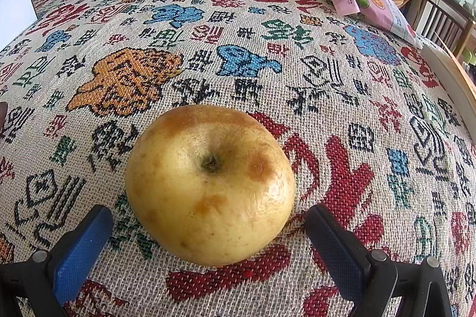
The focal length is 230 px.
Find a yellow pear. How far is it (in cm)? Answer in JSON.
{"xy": [209, 181], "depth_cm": 7.3}
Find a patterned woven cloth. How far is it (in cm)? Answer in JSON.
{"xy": [375, 141], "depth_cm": 13.5}
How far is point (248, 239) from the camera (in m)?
0.07
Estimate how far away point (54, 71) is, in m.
0.19
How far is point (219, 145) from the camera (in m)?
0.08
